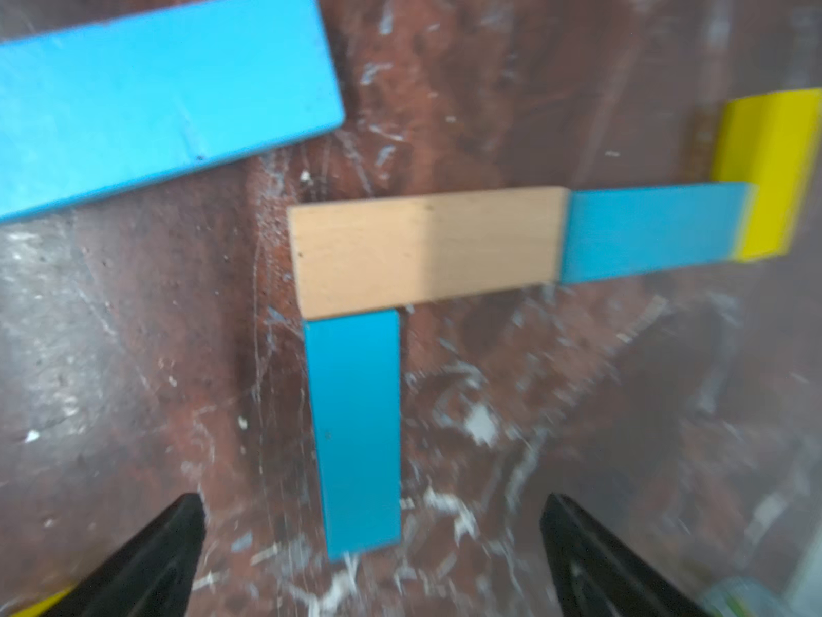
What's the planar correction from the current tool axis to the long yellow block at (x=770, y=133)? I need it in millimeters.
Move 150 millimeters right and 84 millimeters up.
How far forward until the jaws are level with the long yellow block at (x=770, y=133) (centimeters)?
8.3 centimeters more.
